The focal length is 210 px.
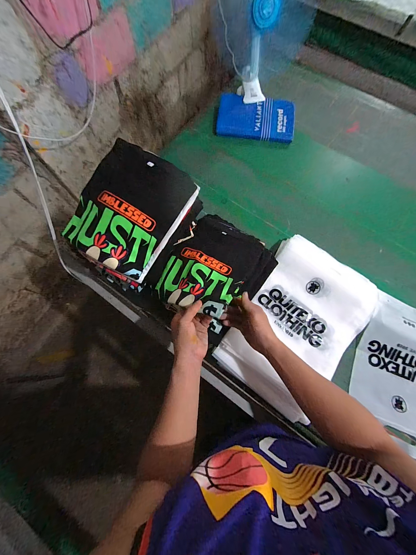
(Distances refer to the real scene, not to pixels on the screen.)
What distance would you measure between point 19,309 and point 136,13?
1863 mm

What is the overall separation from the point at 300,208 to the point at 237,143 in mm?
353

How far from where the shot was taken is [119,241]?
474 mm

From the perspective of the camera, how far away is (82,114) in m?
1.12

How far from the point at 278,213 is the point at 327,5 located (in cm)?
162.3

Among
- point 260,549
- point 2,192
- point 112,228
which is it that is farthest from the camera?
point 2,192

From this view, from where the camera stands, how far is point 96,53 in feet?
3.47

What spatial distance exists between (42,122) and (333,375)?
1.48 metres

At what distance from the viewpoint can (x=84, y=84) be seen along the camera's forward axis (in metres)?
1.08

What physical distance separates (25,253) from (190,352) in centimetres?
130.8

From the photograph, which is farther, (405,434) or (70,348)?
(70,348)

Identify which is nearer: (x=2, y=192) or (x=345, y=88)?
(x=345, y=88)

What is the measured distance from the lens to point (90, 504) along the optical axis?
1.01 m

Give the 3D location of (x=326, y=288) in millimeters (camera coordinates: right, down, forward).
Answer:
(321, 29, 564)

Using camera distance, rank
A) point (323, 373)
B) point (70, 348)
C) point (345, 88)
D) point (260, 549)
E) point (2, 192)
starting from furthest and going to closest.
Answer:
1. point (70, 348)
2. point (2, 192)
3. point (345, 88)
4. point (323, 373)
5. point (260, 549)

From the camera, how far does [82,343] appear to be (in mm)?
1480

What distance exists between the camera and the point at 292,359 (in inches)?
16.17

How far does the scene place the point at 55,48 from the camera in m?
0.93

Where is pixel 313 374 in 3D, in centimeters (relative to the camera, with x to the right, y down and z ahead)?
(19.5, 17.9, 38.6)

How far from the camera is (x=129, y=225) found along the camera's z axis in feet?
1.53

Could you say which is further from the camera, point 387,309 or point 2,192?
point 2,192

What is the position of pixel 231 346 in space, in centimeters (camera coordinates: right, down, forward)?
(5.9, 17.6, 52.9)

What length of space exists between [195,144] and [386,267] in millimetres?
761
